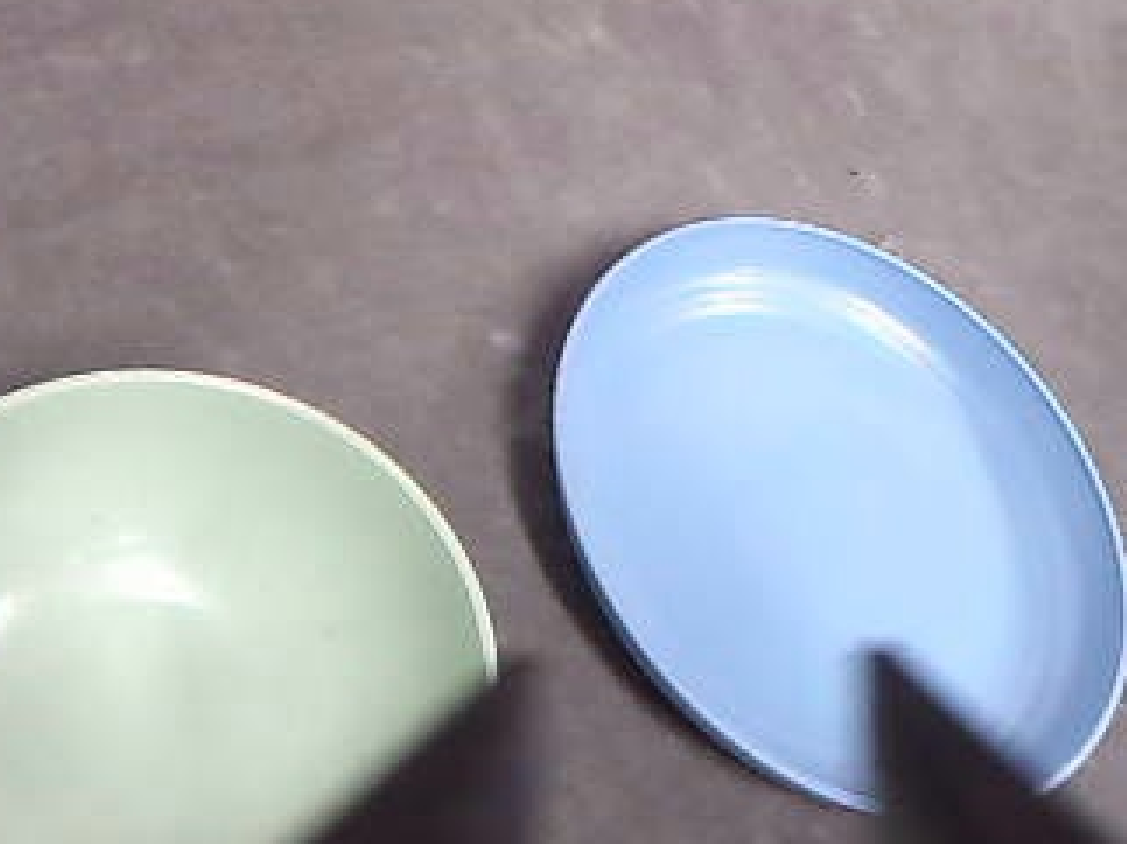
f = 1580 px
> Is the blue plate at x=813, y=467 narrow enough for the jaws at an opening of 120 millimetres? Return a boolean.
False
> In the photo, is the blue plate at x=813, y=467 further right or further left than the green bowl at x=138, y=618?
Right
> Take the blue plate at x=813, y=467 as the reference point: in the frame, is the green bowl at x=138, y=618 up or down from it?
Down
